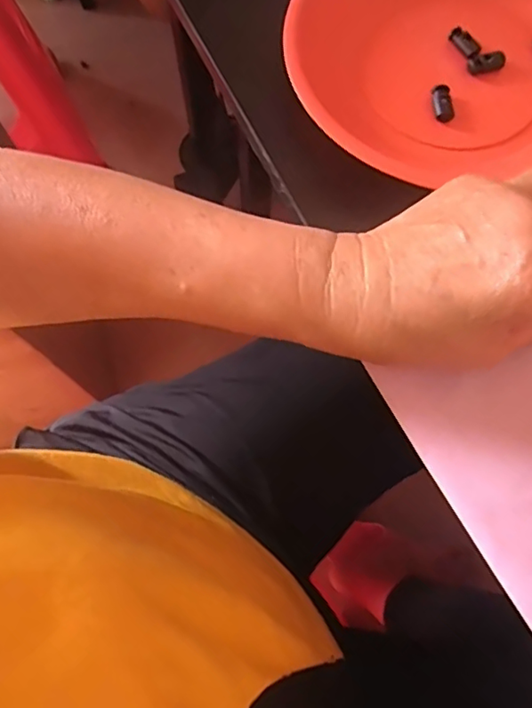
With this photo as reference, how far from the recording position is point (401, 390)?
0.270 meters

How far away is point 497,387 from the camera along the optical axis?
10.80 inches

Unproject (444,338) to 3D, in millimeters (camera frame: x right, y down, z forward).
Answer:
(72, -6, 227)

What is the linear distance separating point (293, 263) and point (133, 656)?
0.155 metres

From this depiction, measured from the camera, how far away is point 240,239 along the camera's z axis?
9.35 inches

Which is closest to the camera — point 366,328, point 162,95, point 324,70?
point 366,328

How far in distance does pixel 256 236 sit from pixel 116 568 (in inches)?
5.51

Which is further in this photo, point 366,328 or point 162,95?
point 162,95

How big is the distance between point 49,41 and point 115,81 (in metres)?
0.166

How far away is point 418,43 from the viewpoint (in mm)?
329

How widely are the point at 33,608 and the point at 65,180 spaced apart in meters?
0.171

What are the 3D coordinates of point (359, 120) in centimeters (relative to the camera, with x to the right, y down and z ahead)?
(5.2, -12.9, 31.0)

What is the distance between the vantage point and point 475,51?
0.329m

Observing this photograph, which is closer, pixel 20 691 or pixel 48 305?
pixel 20 691

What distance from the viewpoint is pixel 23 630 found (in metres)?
0.159

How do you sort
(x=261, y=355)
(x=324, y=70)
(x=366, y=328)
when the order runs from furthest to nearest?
(x=261, y=355) > (x=324, y=70) > (x=366, y=328)

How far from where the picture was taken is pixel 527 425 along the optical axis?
268 millimetres

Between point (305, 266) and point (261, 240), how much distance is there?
0.022 metres

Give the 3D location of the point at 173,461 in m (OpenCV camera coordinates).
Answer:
(-0.066, 0.076, 0.397)

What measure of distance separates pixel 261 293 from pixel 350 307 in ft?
0.123

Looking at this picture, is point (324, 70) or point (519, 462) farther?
point (324, 70)

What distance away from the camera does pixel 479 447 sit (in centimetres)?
26.7

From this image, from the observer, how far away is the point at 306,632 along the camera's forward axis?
0.286 m
